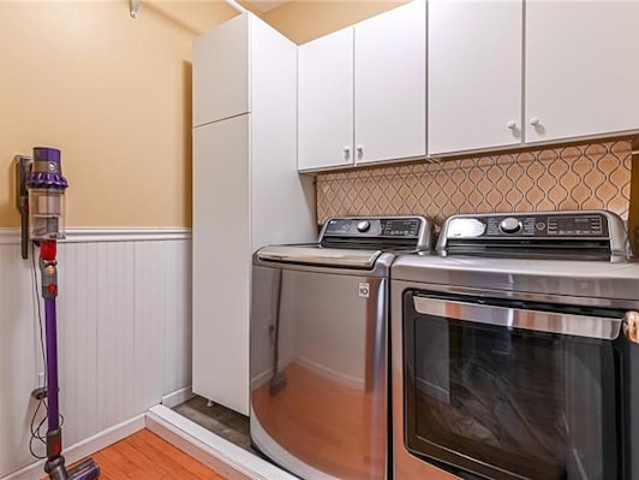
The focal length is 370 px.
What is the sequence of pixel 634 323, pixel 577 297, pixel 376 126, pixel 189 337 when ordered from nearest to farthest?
pixel 634 323
pixel 577 297
pixel 376 126
pixel 189 337

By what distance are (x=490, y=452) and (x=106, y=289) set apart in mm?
1694

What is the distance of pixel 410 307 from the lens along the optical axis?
1.22 m

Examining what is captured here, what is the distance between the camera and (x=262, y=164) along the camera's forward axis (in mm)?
1739

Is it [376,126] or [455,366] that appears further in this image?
[376,126]

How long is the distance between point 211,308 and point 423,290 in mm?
1124

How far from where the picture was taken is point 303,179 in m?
2.01

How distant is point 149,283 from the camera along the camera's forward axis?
6.22ft

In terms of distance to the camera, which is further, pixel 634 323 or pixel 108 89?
pixel 108 89

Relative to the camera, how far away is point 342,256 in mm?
1363

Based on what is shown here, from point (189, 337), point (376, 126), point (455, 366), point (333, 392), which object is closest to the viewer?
point (455, 366)

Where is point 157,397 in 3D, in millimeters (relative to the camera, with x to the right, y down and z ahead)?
(-873, 847, 1947)

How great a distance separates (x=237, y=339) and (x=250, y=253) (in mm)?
432

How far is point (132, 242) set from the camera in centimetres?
182

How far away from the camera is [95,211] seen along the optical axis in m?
1.67

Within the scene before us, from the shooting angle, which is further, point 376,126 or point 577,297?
point 376,126

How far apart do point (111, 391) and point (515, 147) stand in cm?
208

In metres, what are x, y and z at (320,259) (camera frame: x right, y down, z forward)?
(0.00, 0.07, 1.42)

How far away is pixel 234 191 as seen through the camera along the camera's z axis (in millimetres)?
1735

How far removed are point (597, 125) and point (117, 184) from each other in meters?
1.96

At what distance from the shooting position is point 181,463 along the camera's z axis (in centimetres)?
162

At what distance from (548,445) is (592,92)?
3.58ft

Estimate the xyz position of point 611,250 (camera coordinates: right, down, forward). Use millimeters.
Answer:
(957, 35, 1236)
